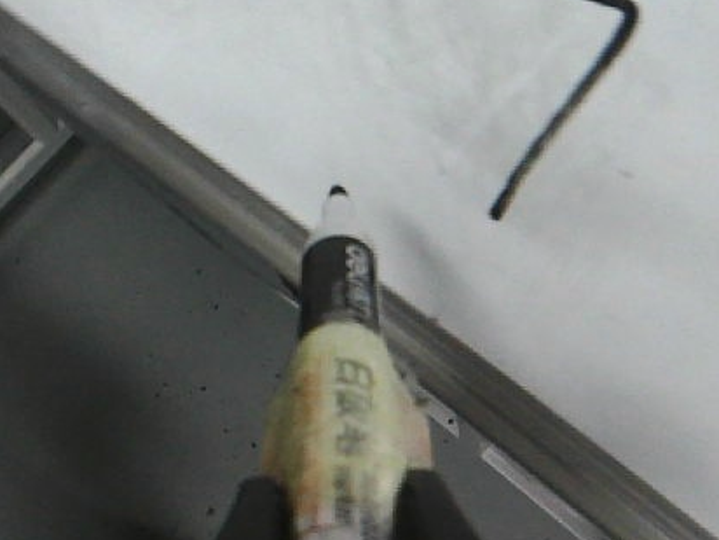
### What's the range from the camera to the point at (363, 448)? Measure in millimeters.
113 millimeters.

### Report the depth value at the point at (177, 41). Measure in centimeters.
26.4 centimeters.

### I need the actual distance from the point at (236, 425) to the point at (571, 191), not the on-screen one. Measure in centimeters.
97.7 centimeters.

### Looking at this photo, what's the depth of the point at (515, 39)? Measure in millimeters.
198 millimeters.

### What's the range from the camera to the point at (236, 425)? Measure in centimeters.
113.0 centimeters.

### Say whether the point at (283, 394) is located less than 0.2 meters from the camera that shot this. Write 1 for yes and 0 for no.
1

